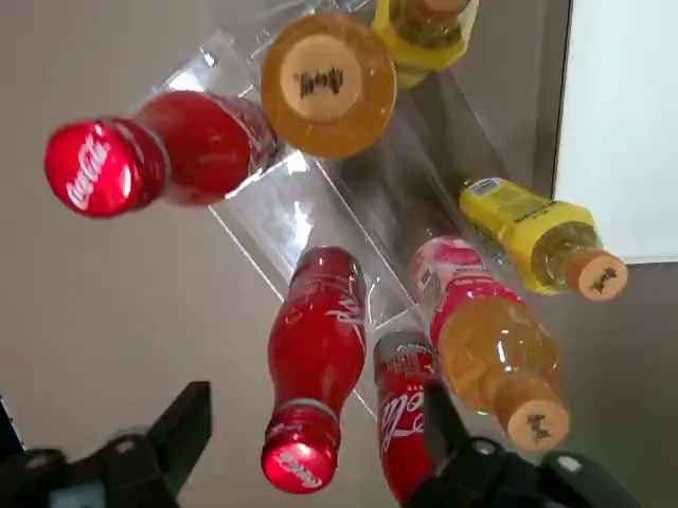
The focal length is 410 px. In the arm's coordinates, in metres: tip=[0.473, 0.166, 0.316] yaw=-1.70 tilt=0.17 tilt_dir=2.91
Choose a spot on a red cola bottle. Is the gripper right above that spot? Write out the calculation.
Red cola bottle: pixel (316, 341)
Spot straight below the gripper: (325, 345)
Error right in the picture ≈ -0.004 m
Error up in the picture ≈ -0.001 m
Picture right, in the arm's axes = (cos(yaw), sin(yaw)) = (cos(-1.70), sin(-1.70)) = (-0.129, -0.992)
Picture up, in the arm's axes = (-sin(yaw), cos(yaw)) = (0.992, -0.129)
Move = error right × picture right + error up × picture up = -0.004 × (-0.129, -0.992) + (-0.001) × (0.992, -0.129) = (0.000, 0.004) m
Target = tip + move = (0.473, 0.166) + (0.000, 0.004) = (0.473, 0.170) m
Length of the move = √(0.000² + 0.004²) = 0.004 m
Lined up (within 0.02 m)? 0.004 < 0.02, so yes
